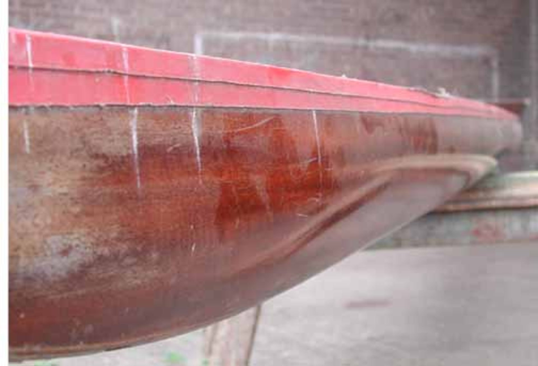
**Please report the distance between the lens and the wooden boat hull at pixel x=205, y=195. Measure in meters. Return JSON.**
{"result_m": 2.69}

